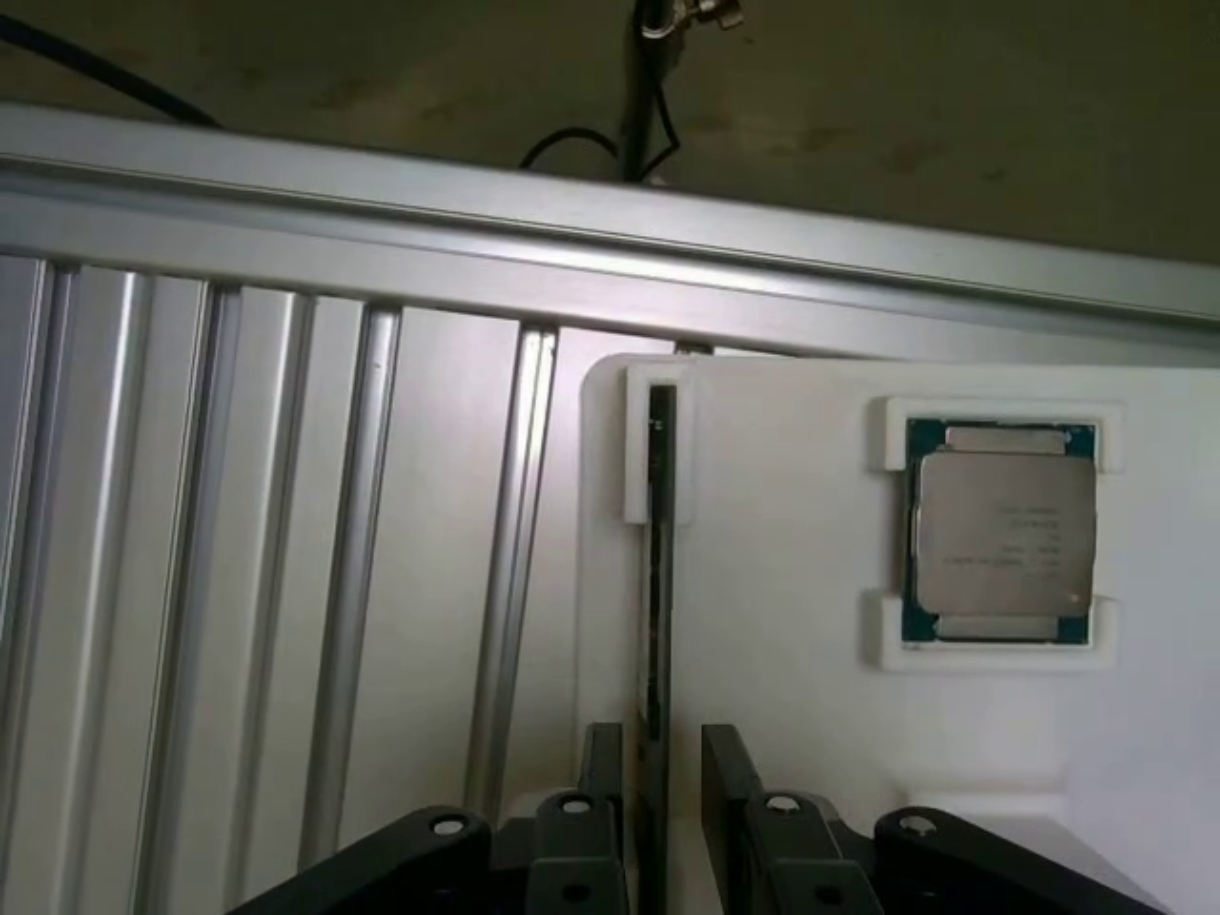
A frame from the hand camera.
Give me the width of the square silver processor chip, please.
Maybe 4cm.
What's the depth to the square silver processor chip?
Approximately 17cm.
